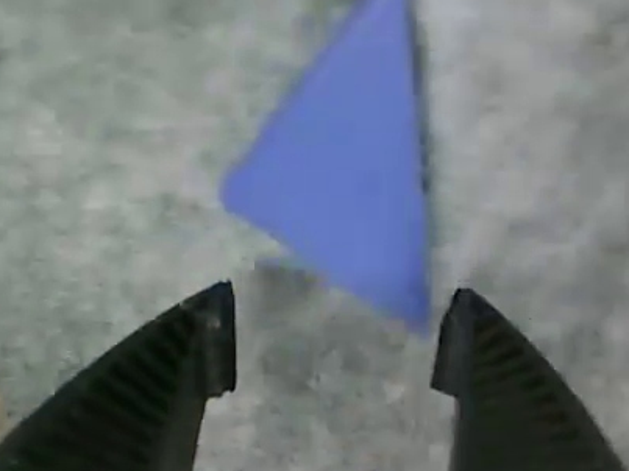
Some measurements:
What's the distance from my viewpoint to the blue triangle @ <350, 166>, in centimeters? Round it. 12 cm
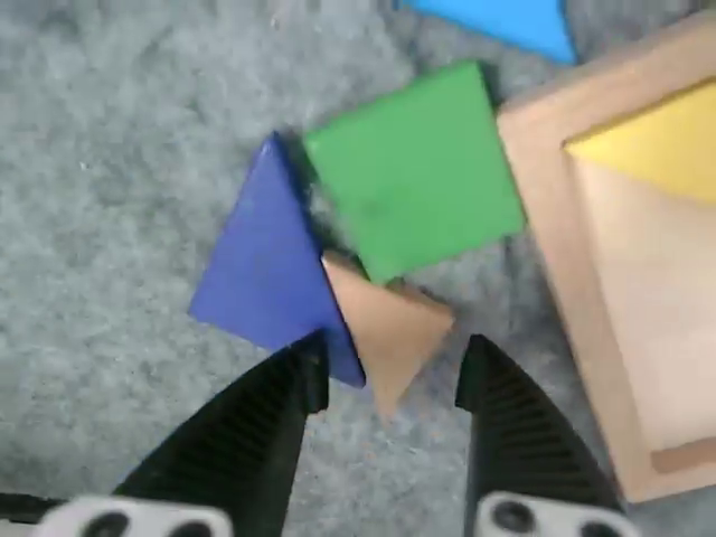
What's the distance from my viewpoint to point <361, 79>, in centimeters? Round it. 10 cm
